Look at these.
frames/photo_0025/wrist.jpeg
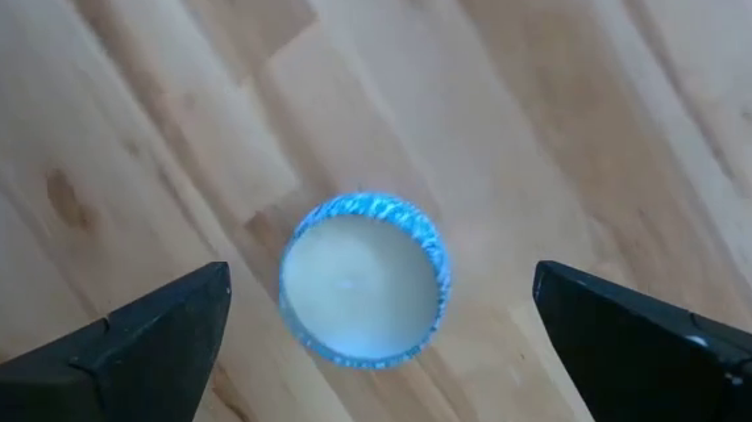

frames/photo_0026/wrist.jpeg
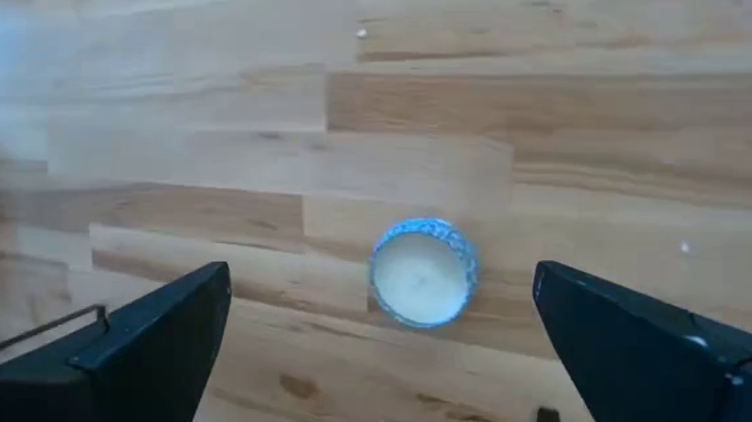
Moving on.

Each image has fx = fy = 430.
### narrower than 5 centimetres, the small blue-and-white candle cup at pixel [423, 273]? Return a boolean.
False

